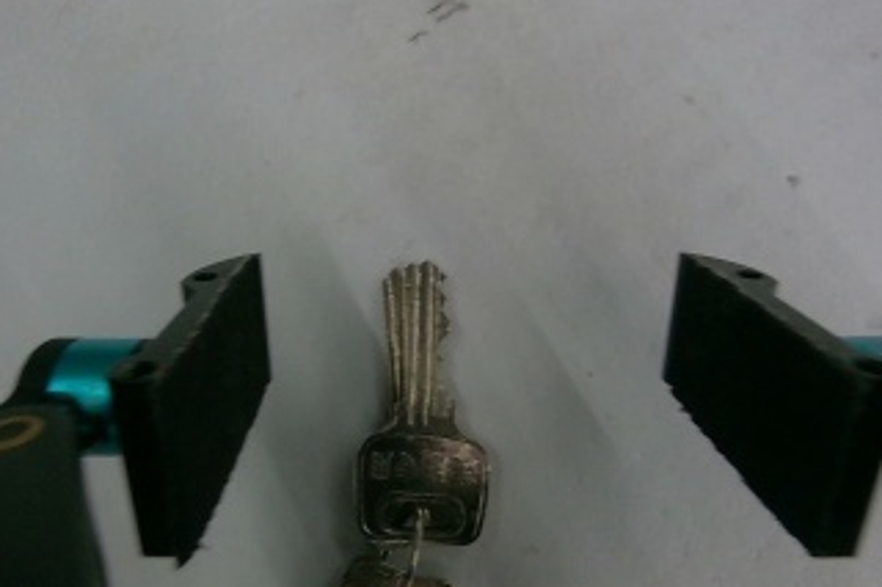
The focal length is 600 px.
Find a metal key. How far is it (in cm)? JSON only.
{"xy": [423, 467], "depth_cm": 10.8}
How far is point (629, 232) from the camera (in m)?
0.124
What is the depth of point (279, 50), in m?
0.139
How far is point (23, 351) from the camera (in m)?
0.128
